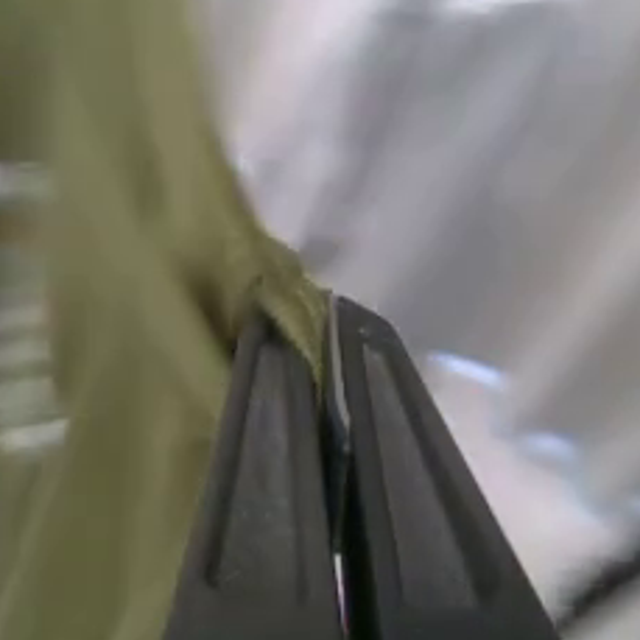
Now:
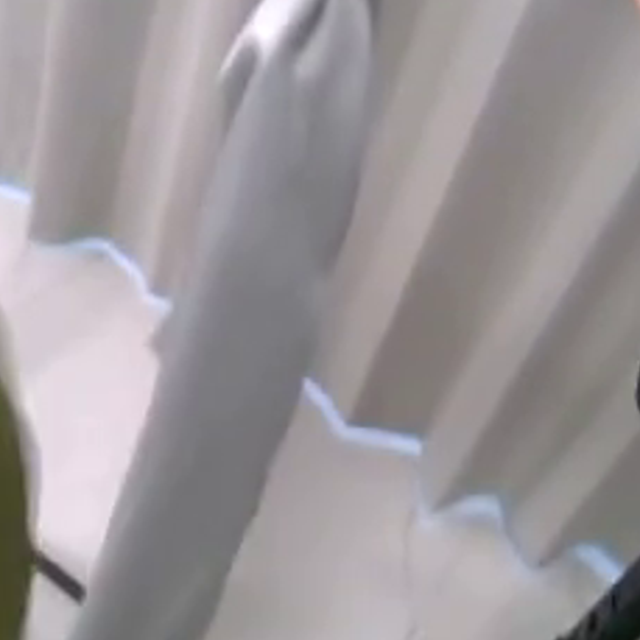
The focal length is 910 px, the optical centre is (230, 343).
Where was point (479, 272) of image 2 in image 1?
[587, 210]
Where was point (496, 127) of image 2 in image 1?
[630, 63]
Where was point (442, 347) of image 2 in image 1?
[538, 281]
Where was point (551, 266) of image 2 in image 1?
out of view
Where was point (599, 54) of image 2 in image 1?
out of view
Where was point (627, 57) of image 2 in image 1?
out of view
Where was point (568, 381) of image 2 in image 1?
out of view
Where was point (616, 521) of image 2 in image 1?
out of view
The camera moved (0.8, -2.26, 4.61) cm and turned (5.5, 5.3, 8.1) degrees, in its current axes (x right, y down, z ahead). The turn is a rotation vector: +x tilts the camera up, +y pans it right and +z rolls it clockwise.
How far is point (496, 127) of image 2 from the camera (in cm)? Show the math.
Match in image 1: (630, 63)
Lens distortion: small
Without the rotation = (630, 63) rotated by (-5.5, -5.3, -8.1) degrees = (490, 119)
Parallax in y = 119 - 127 = -8 px, too small to triangulate
Depth by eye ≈ 106.3 cm
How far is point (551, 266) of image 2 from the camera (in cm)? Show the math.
Match in image 1: out of view, so can't triangulate
Depth by eye ≈ 111.6 cm
